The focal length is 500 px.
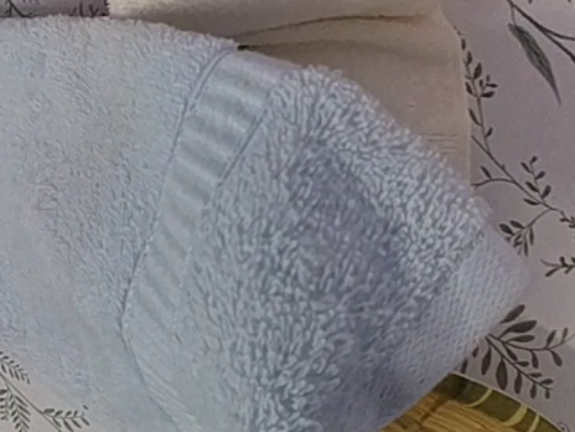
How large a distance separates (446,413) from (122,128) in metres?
0.169

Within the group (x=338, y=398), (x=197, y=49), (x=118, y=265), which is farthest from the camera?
(x=118, y=265)

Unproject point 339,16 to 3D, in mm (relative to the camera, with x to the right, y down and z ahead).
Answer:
(20, -78, 186)

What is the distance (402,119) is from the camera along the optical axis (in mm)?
191

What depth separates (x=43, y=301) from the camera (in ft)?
0.695

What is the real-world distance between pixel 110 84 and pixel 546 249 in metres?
0.193

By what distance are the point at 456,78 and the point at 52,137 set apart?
0.172m

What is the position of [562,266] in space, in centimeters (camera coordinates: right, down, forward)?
(12.1, 2.2, 19.7)

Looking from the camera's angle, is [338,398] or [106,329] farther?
[106,329]

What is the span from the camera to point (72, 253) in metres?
0.199

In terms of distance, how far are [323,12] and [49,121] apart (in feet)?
0.406

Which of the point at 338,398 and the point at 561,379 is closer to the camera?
the point at 338,398

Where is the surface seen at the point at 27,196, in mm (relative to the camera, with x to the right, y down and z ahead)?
(-118, -9, 207)

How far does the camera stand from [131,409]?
20.4 cm

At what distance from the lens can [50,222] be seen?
20.2 centimetres

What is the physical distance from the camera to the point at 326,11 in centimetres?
18.0

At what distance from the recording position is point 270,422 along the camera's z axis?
0.090 meters

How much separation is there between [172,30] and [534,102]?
0.504 ft

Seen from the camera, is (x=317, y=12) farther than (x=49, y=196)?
No

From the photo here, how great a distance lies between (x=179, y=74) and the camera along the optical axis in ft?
0.539

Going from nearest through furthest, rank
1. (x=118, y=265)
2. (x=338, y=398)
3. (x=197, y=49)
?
1. (x=338, y=398)
2. (x=197, y=49)
3. (x=118, y=265)

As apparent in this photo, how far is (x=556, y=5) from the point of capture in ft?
0.638
